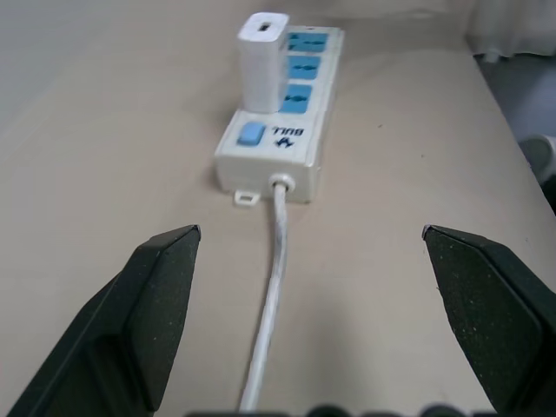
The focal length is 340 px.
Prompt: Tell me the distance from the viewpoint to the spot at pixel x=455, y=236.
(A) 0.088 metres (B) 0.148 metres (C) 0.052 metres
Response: A

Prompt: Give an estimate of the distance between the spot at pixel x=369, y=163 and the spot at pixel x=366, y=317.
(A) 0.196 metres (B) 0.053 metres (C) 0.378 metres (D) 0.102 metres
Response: D

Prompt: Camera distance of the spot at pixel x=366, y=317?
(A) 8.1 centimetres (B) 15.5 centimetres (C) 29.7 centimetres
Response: B

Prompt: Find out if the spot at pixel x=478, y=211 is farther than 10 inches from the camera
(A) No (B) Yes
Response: A

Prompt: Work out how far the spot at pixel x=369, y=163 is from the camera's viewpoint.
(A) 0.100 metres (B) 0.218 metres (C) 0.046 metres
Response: B

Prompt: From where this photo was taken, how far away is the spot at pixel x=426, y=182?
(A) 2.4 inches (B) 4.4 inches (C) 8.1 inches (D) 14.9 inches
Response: C

